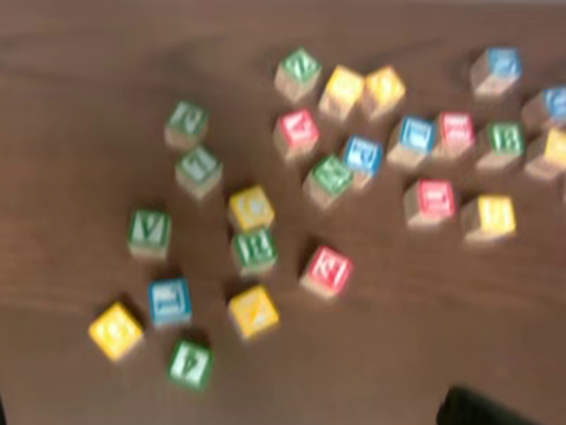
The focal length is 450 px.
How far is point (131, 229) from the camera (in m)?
0.368
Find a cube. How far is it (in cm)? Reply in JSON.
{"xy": [117, 333], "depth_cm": 34.6}
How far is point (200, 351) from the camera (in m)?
0.347
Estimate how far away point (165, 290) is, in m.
0.357
